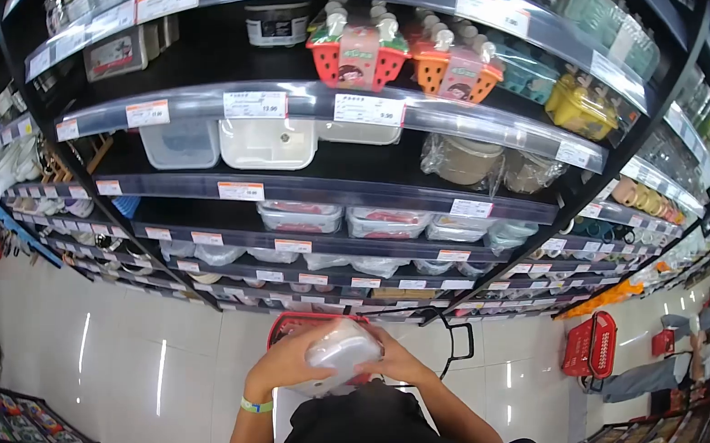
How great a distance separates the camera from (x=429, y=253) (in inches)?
28.82

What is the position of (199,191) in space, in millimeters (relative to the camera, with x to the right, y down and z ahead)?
(-317, -62, 507)

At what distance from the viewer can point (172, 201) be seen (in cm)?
81.9

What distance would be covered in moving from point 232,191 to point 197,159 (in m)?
0.104

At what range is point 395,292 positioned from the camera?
3.556ft

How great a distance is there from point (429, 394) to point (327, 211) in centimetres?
43.6

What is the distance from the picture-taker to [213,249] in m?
0.834

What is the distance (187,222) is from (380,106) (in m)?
0.810

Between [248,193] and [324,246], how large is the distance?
0.885 ft

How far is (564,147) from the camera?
37.8 cm

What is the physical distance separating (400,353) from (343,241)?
335 millimetres

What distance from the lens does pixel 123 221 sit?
0.661 meters

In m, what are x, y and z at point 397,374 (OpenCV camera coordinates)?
(0.076, 0.269, 0.433)

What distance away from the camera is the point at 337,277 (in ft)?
3.036

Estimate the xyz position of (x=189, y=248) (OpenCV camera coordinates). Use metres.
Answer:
(-0.561, 0.092, 0.828)

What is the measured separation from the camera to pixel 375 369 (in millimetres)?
442

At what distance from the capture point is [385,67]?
1.051 ft
